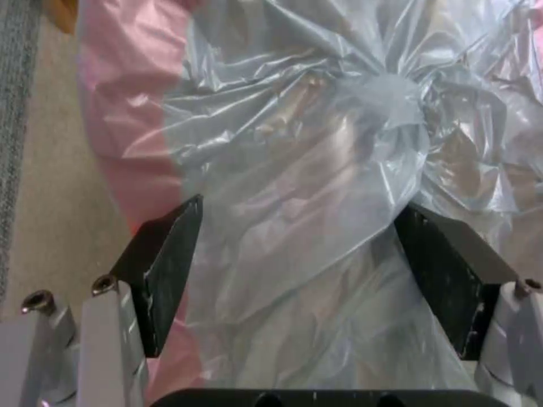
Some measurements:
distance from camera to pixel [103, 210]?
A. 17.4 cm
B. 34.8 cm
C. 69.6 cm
B
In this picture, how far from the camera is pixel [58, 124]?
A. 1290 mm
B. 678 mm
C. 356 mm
C
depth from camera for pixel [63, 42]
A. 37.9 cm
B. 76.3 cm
A
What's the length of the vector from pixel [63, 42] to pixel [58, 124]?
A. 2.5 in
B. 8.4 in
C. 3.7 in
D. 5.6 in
C
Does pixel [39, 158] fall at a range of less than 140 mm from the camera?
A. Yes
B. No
B
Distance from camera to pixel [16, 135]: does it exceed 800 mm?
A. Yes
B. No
B
